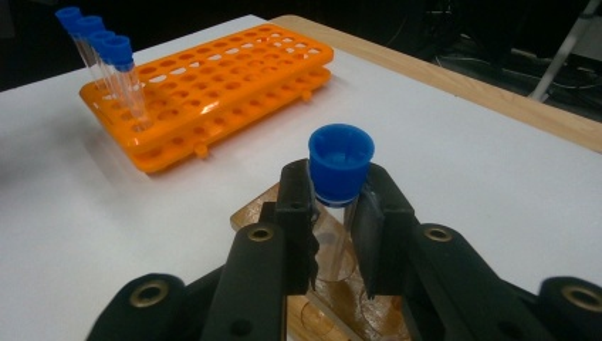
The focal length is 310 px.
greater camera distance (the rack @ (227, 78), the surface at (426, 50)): The surface at (426, 50)
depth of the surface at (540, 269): 21 cm
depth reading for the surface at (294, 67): 32 cm
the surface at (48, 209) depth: 25 cm
